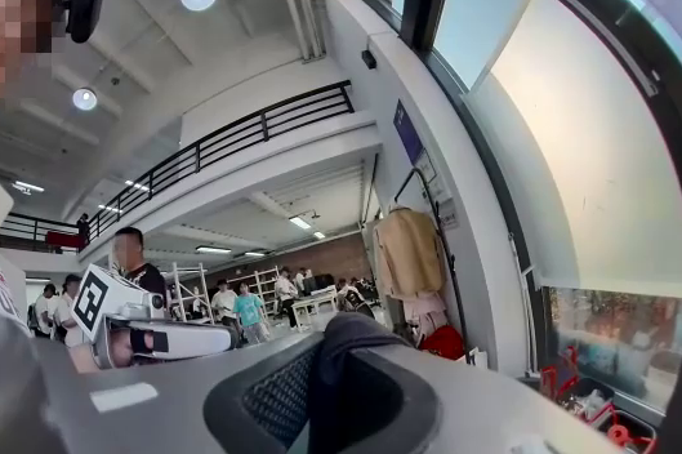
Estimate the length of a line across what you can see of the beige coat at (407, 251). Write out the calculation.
Real span ~ 75.2 cm
Edges: (400, 209), (416, 295)
Span in pixels = sqrt((416 - 400)**2 + (295 - 209)**2) = 87 px
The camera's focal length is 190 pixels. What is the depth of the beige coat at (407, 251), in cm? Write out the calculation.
Distance = focal length * real span / span in pixels = 190 * 75.2 / 87 = 164.2 cm
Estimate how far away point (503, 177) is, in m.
0.955
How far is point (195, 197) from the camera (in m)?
2.525
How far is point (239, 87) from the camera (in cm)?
306.9
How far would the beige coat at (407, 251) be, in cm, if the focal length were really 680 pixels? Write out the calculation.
Distance = focal length * real span / span in pixels = 680 * 75.2 / 87 = 587.8 cm
